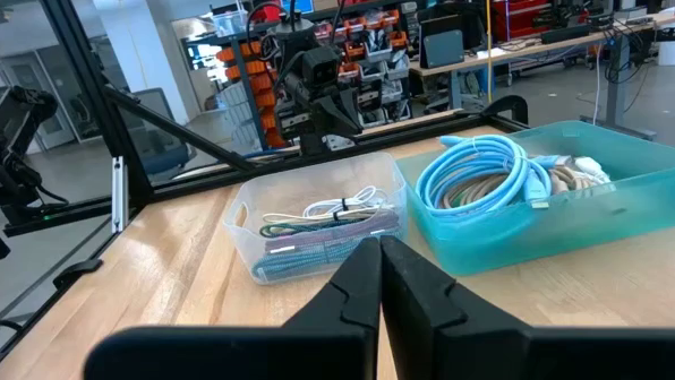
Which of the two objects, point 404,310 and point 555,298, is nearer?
point 404,310

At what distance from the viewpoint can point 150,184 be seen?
75.2cm

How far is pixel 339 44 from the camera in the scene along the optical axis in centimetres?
226.8

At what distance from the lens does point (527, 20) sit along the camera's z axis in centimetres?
441.6

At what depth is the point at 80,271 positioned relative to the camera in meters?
0.524

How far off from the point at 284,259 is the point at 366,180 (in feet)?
0.856

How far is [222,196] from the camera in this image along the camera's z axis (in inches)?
27.91

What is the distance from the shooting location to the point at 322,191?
62.5 centimetres

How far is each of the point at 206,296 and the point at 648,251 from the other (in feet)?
1.464

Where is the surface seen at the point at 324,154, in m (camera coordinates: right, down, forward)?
(-0.027, -0.073, 0.755)

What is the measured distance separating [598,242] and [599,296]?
3.05 inches

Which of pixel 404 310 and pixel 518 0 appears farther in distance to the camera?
pixel 518 0

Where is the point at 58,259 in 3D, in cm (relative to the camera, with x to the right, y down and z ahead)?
(-213.1, 53.1, 279.5)

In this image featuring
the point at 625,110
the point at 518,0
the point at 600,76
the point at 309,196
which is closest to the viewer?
the point at 309,196

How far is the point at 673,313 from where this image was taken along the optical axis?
26.9 cm

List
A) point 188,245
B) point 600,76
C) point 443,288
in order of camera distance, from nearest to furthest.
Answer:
point 443,288
point 188,245
point 600,76

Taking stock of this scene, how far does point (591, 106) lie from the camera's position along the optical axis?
3.224 meters

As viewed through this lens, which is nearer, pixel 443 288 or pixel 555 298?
pixel 443 288

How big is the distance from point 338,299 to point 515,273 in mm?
330

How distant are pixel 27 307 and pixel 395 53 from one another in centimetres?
273.6

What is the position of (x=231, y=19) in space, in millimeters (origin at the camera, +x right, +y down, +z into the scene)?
(-782, -1259, 2698)

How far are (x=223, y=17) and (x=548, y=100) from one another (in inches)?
124.49

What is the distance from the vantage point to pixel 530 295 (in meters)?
0.315
